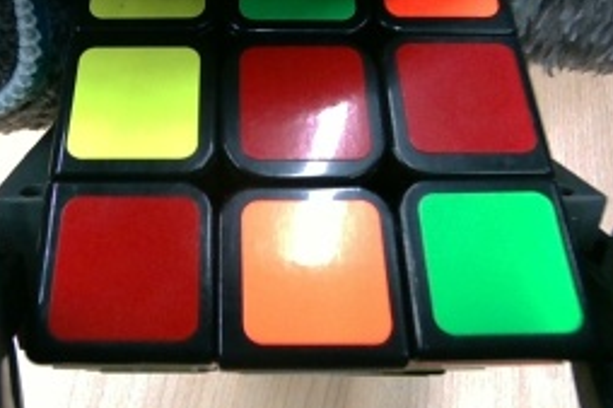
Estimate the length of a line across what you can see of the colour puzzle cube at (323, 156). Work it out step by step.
Real size ~ 7.1 cm
Opposite edges: (53, 173), (544, 143)
Apparent size = sqrt((544 - 53)**2 + (173 - 143)**2) = 492 px
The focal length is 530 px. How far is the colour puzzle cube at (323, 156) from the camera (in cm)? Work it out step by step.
Distance = focal length * real size / apparent size = 530 * 7.1 / 492 = 7.6 cm
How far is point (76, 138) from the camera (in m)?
0.08
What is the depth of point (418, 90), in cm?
7.9
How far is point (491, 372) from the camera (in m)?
0.15
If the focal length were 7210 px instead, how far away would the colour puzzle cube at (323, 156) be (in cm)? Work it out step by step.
Distance = focal length * real size / apparent size = 7210 * 7.1 / 492 = 104.0 cm
